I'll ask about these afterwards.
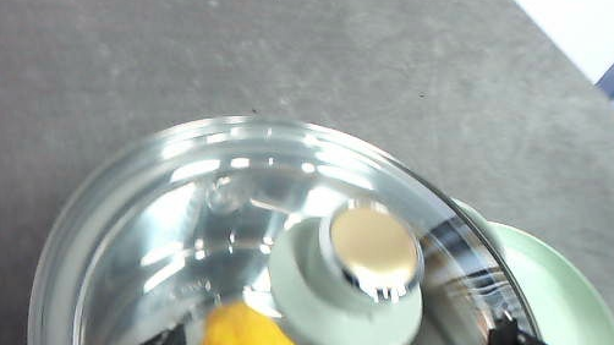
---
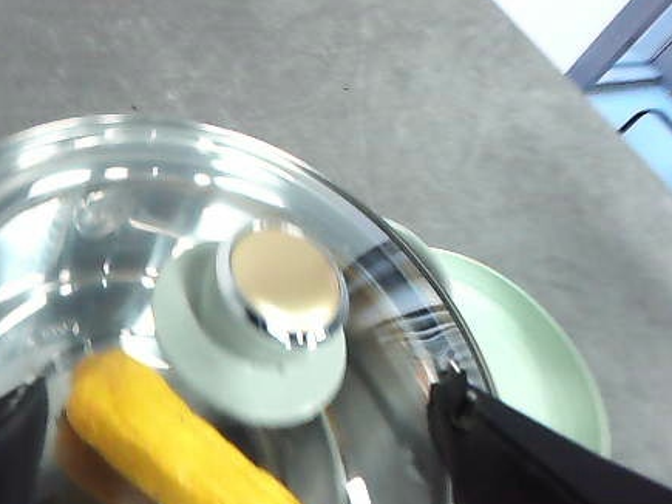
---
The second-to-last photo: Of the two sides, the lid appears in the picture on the left.
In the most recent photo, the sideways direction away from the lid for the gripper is right.
